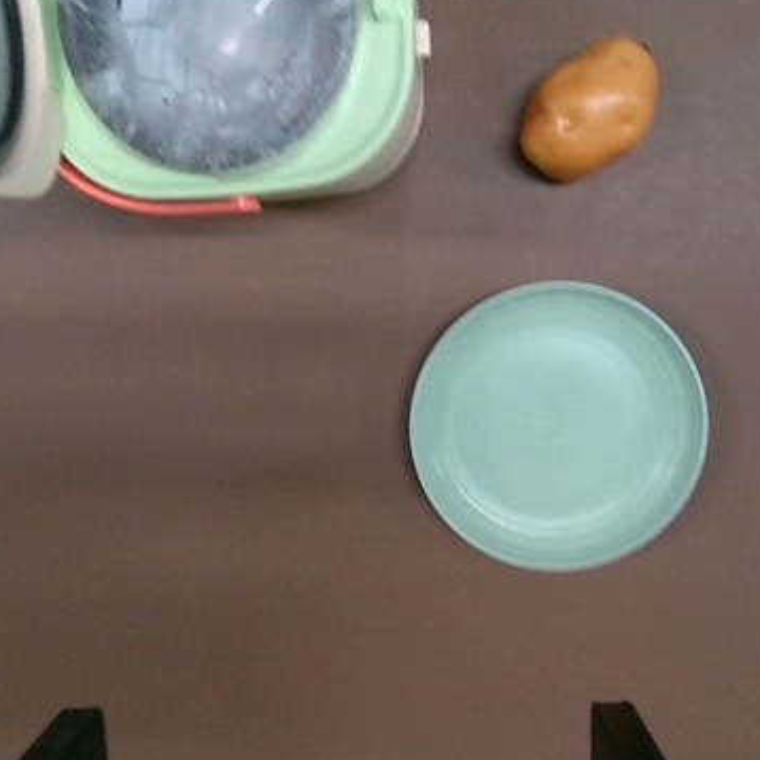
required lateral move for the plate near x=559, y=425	right
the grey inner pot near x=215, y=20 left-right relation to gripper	left
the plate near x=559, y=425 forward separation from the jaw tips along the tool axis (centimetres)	41
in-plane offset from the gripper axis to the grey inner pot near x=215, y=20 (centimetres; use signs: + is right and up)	[-8, 20]
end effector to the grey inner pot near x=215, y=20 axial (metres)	0.23
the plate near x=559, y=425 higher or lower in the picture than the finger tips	higher
